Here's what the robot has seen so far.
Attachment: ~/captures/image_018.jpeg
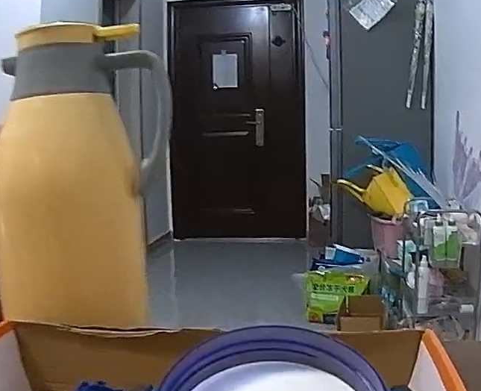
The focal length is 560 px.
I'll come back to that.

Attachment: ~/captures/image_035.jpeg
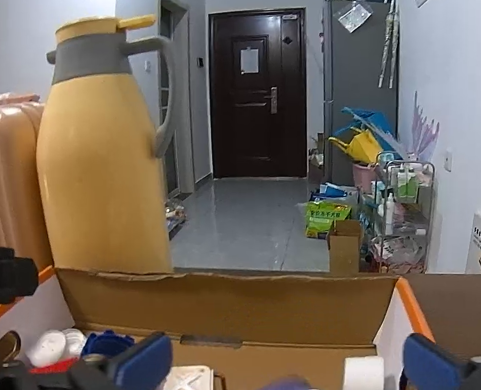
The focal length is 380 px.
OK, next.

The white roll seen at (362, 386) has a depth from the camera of 20.4 centimetres.
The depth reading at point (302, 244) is 264.5 centimetres.
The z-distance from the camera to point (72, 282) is 34.4 centimetres.
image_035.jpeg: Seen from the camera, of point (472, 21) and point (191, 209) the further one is point (191, 209).
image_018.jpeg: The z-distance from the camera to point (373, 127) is 291.2 centimetres.
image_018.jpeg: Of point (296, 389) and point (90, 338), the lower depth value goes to point (296, 389).
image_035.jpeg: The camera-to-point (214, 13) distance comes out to 438.0 centimetres.
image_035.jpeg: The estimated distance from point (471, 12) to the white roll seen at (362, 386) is 150.6 centimetres.
